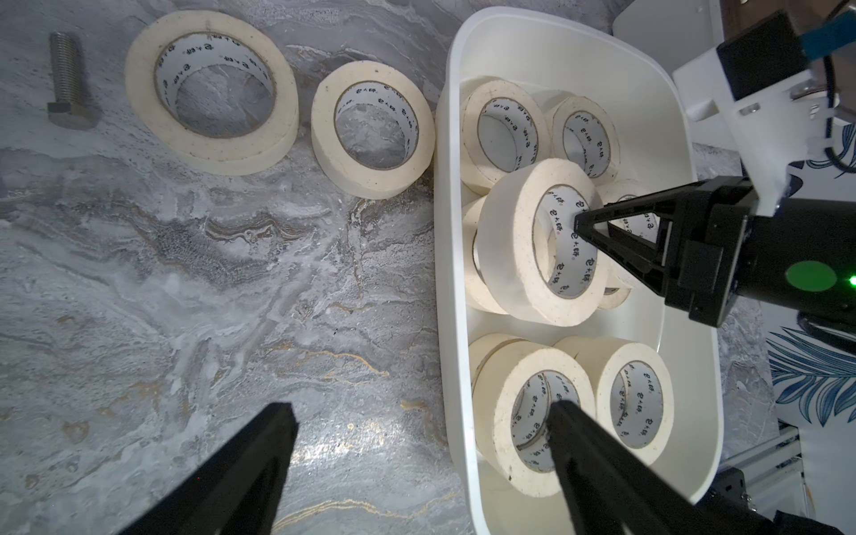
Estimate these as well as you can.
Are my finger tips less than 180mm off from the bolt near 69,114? no
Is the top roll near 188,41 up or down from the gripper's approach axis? up
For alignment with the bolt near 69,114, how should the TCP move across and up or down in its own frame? 249mm to the left, then 73mm up
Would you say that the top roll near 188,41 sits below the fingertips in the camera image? no
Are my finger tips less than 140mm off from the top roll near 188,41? no
